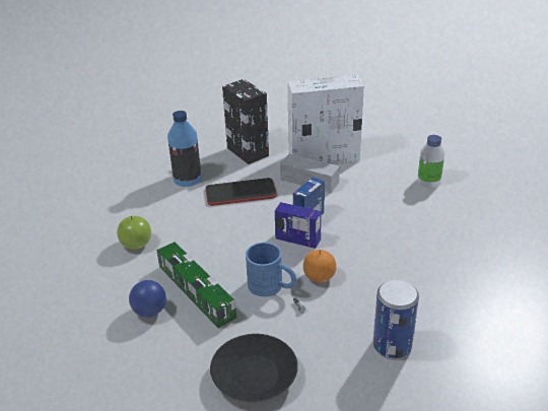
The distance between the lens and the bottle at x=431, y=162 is 1.52 m.
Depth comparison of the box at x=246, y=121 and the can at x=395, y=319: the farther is the box.
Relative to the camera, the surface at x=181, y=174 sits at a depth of 1.57 m.
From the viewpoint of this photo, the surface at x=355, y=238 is 1.42 m away.
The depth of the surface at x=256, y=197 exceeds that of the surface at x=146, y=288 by 0.31 m.
